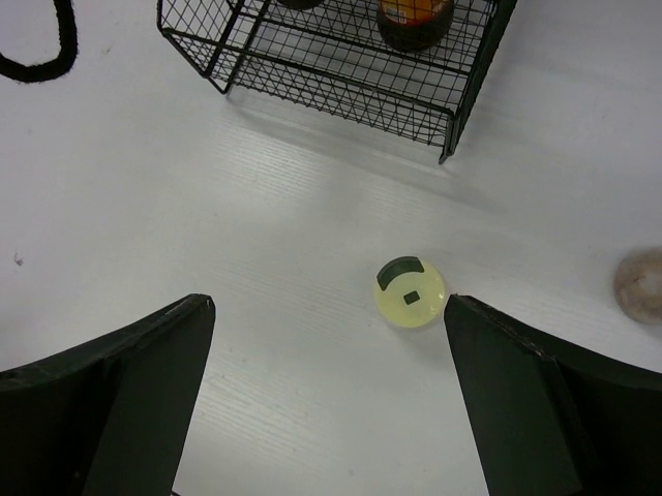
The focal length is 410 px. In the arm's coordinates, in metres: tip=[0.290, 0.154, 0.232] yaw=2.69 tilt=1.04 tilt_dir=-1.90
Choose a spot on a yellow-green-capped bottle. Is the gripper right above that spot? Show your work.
Yellow-green-capped bottle: at (411, 295)
Where the gripper would land: (386, 310)
Offset right in the picture ≈ 0.026 m
Offset up in the picture ≈ 0.008 m
Picture right, in the arm's axes = (cos(yaw), sin(yaw)) = (cos(2.69), sin(2.69)) = (-0.900, 0.436)
Picture up, in the arm's axes = (-sin(yaw), cos(yaw)) = (-0.436, -0.900)
Move = offset right × picture right + offset up × picture up = 0.026 × (-0.900, 0.436) + 0.008 × (-0.436, -0.900) = (-0.027, 0.004) m
New position = tip + move = (0.290, 0.154) + (-0.027, 0.004) = (0.263, 0.158) m
Distance to move = √((-0.027)² + 0.004²) = 0.027 m
Lined up (within 0.02 m)? 0.027 ≥ 0.02, so no
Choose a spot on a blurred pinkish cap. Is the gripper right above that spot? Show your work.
Blurred pinkish cap: at (640, 285)
Where the gripper would land: (386, 310)
Offset right in the picture ≈ 0.205 m
Offset up in the picture ≈ 0.017 m
Picture right, in the arm's axes = (cos(yaw), sin(yaw)) = (cos(2.69), sin(2.69)) = (-0.900, 0.436)
Picture up, in the arm's axes = (-sin(yaw), cos(yaw)) = (-0.436, -0.900)
Move = offset right × picture right + offset up × picture up = 0.205 × (-0.900, 0.436) + 0.017 × (-0.436, -0.900) = (-0.192, 0.074) m
New position = tip + move = (0.290, 0.154) + (-0.192, 0.074) = (0.098, 0.228) m
Distance to move = √((-0.192)² + 0.074²) = 0.206 m
Lined up (within 0.02 m)? 0.206 ≥ 0.02, so no
